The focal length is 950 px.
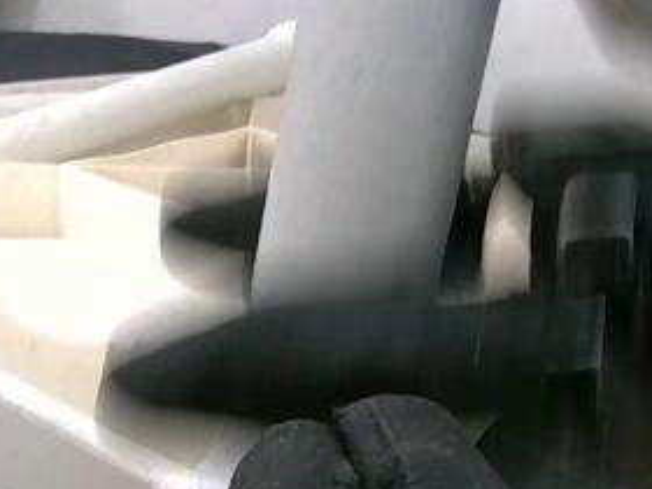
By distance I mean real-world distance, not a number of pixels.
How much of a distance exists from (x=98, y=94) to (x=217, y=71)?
0.287 feet

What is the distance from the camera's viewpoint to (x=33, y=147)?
1.478 ft

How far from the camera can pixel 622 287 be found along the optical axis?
0.175 meters

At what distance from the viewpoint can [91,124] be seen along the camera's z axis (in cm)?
48.5

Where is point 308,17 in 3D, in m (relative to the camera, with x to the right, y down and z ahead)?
(-0.003, -0.041, 0.180)

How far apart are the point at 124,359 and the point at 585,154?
0.100 m

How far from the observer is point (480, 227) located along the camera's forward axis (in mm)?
204

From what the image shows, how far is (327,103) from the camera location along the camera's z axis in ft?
0.577

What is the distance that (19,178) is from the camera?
419 mm

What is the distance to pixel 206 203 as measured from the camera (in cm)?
22.3

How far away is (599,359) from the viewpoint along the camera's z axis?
15.6cm

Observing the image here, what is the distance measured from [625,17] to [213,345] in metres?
0.095

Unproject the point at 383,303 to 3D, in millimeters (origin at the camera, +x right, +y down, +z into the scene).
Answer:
(9, 10, 160)

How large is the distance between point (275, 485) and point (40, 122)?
41.8cm

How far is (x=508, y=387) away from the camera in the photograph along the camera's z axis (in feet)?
0.492

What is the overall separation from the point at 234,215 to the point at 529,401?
0.295ft

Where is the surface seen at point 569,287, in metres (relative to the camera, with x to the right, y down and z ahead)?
(0.045, 0.008, 0.179)

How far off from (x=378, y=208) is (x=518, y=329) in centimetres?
3.6
